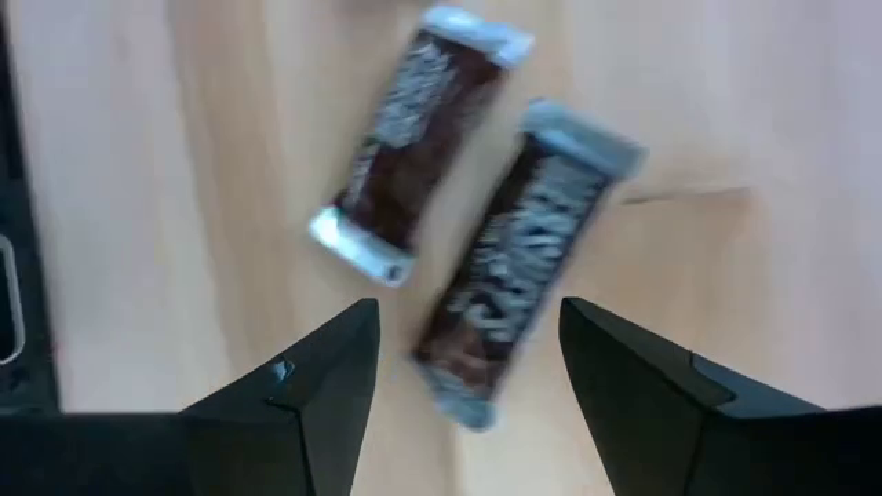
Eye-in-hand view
Approach-axis distance from fingertips to the dark brown-red candy bar at (576, 159), please. Use a full sentence.

Projected onto the approach axis, the distance from the fingertips to the dark brown-red candy bar at (576, 159) comes to 19 mm.

Do I correct left or right to get aligned with the dark brown-red candy bar at (576, 159)? Use a full sentence.

To reach the dark brown-red candy bar at (576, 159), the hand has to go right.

vertical gripper-frame offset to the dark brown-red candy bar at (576, 159)? Use a full sentence.

Measured in the wrist cam image, the dark brown-red candy bar at (576, 159)'s vertical distance from the end effector's aim line is 36 mm up.

